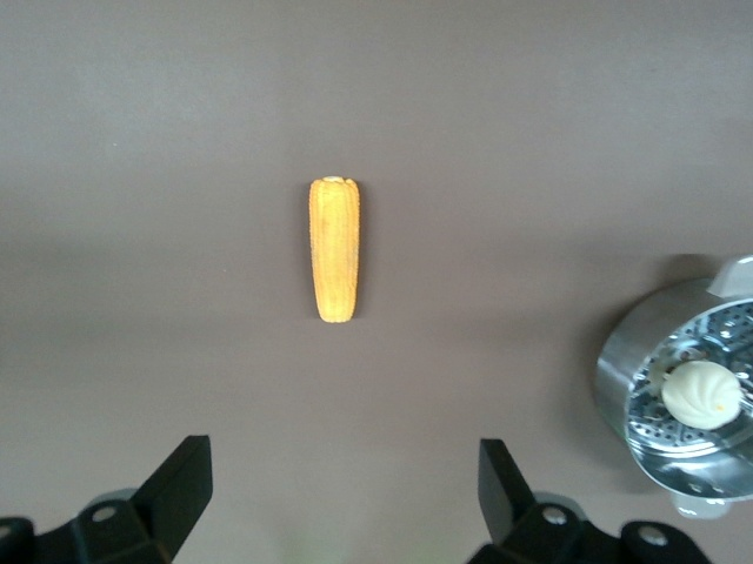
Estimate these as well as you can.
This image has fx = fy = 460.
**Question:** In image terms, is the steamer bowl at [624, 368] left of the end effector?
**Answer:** No

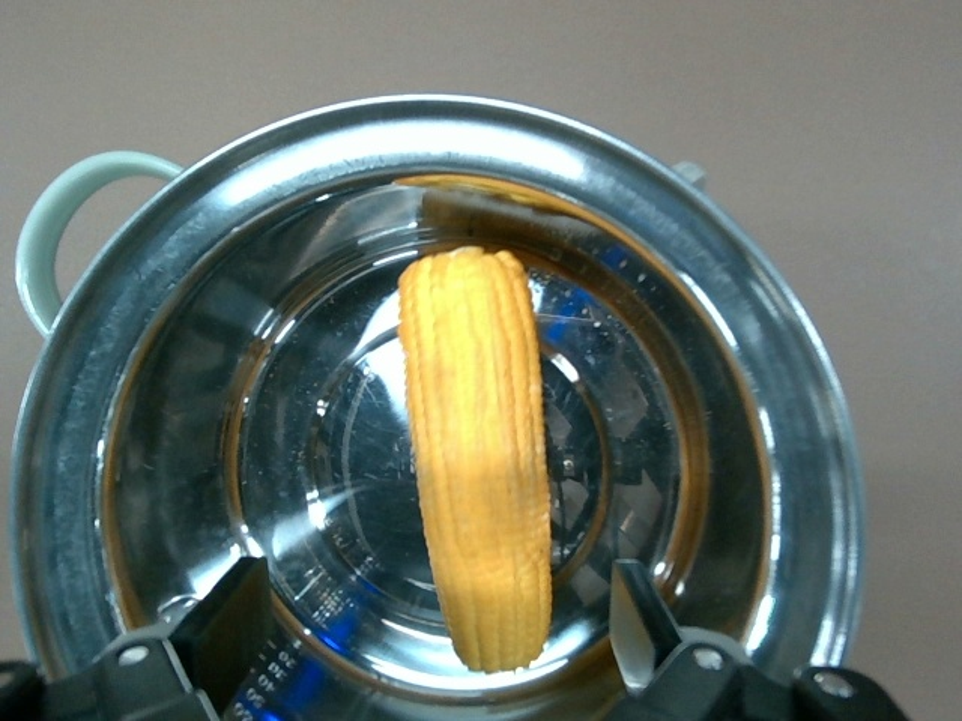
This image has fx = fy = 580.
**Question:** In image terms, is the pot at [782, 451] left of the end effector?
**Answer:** No

